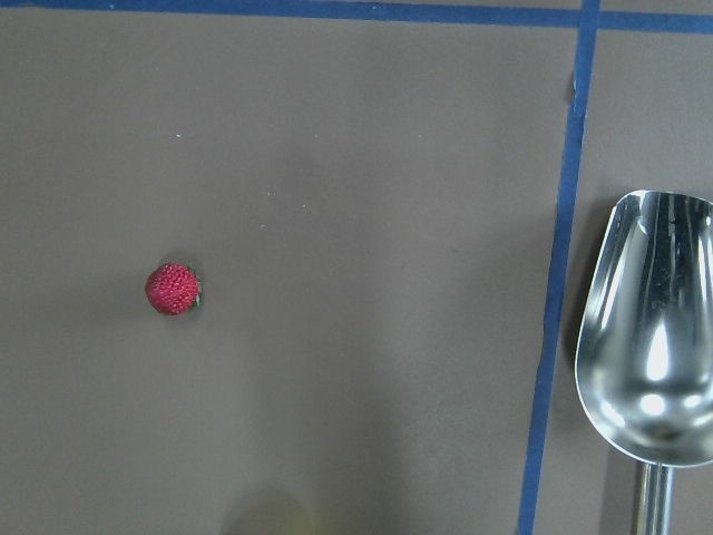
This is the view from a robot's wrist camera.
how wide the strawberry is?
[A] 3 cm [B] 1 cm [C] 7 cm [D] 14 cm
[A]

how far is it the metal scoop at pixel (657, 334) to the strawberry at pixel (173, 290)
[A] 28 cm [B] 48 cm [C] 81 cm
[A]

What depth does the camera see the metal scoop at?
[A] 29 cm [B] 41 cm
[A]

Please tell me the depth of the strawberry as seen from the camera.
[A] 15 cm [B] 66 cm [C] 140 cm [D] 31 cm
[D]

